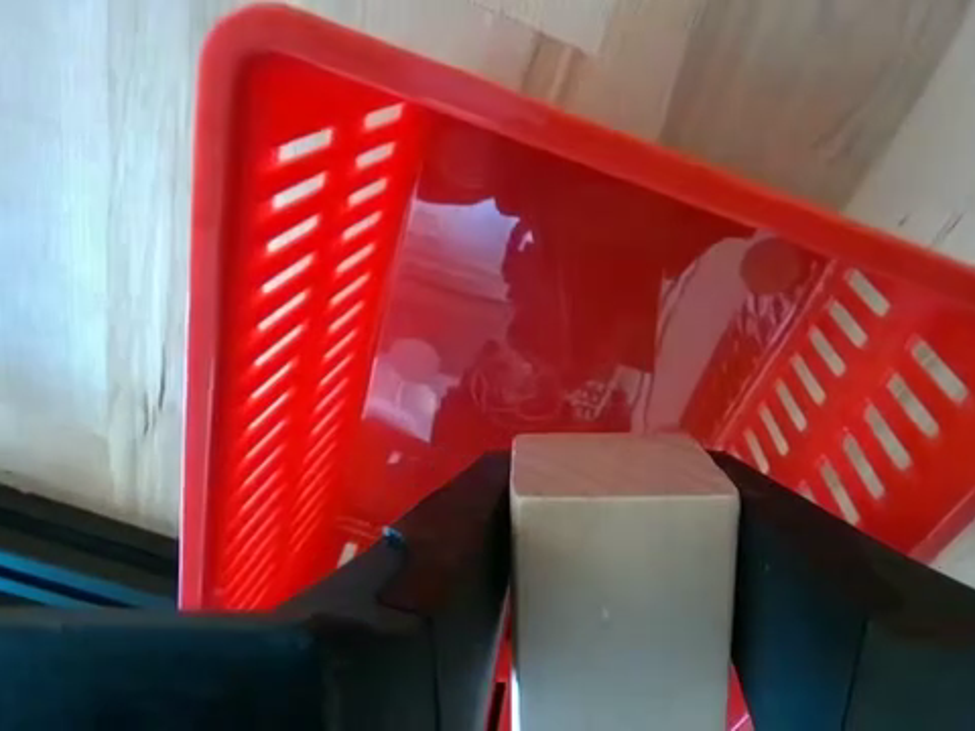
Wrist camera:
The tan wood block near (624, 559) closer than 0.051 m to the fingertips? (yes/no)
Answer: Yes.
